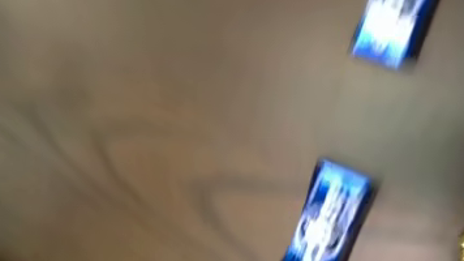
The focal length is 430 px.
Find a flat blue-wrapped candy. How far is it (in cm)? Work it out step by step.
Pixel: (327, 225)
Edges: (299, 217), (356, 239)
Span in the image = √((356 - 299)² + (239 - 217)²) = 61 px
Real span ≈ 3.8 cm
Distance = focal length × real span / span in the image = 430 × 3.8 / 61 = 26.8 cm
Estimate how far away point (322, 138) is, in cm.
28.7
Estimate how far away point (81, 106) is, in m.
0.375
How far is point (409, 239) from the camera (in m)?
0.265
